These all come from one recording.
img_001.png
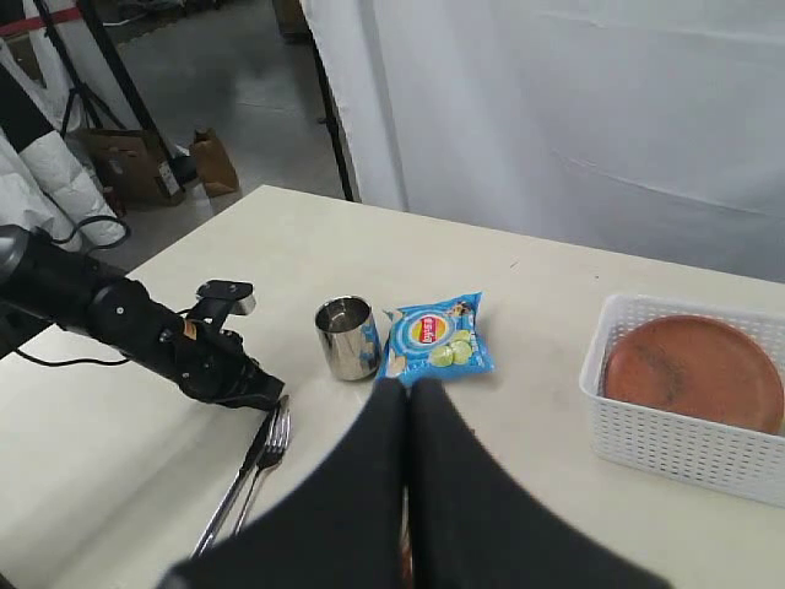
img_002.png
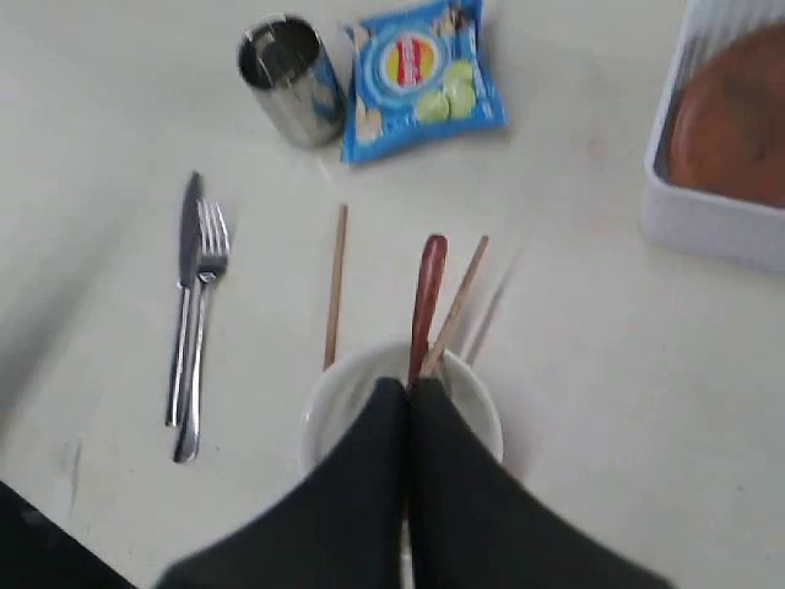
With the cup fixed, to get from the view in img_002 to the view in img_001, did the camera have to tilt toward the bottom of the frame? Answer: no
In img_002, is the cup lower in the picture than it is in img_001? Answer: no
